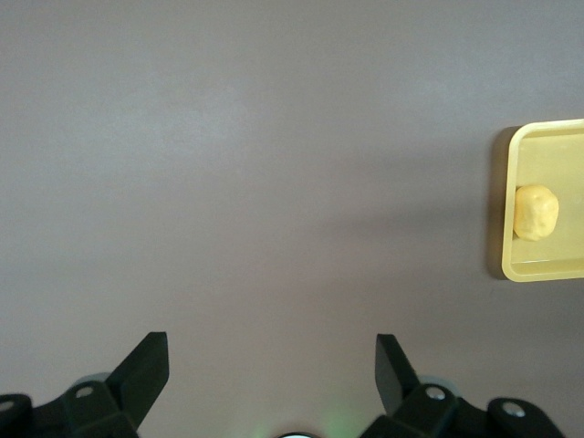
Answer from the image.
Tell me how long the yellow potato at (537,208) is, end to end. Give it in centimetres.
roughly 8.9 centimetres
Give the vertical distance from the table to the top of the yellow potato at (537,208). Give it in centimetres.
roughly 3.2 centimetres
